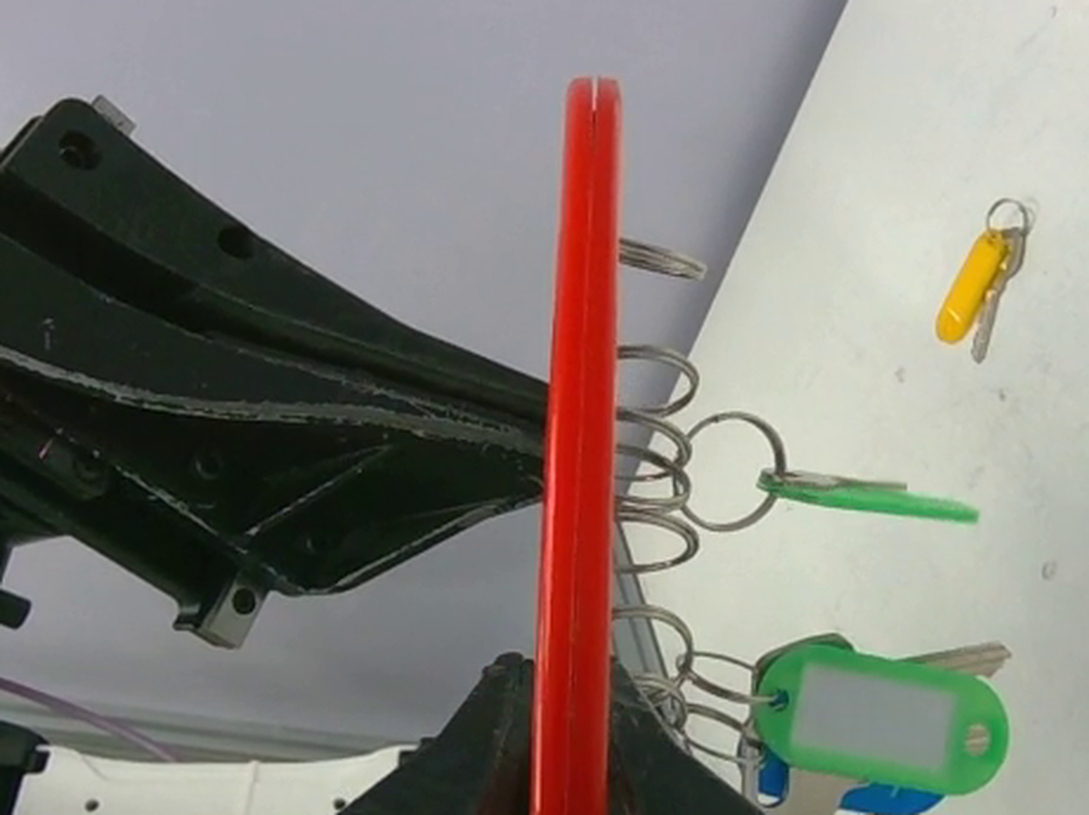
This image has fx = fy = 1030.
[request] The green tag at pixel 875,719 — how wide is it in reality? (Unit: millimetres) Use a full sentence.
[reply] Side to side, the width of the green tag at pixel 875,719 is about 22mm.
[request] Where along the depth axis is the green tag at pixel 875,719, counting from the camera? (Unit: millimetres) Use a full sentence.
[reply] Looking through the camera, the green tag at pixel 875,719 is about 181mm away.
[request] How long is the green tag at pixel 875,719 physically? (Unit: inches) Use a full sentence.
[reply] In real life, the green tag at pixel 875,719 is about 1.8in long.
